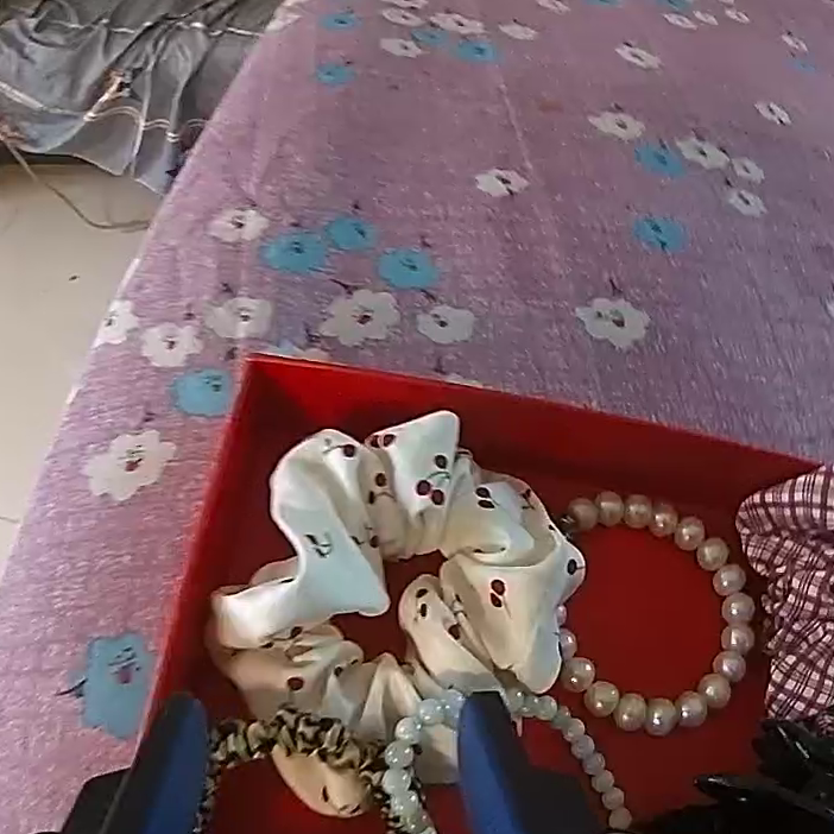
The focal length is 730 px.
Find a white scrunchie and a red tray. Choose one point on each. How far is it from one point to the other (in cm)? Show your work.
White scrunchie: at (402, 493), depth ≈ 16.6 cm
Red tray: at (646, 617), depth ≈ 18.8 cm
Offset across the image ≈ 7.8 cm
Depth offset = 18.8 − 16.6 = 2.2 cm
Total distance = √(offset across the image² + depth offset²) = √(7.8² + 2.2²) = 8.1 cm
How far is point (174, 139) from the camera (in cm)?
110.4
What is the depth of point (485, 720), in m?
0.11
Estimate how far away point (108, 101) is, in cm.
103.9
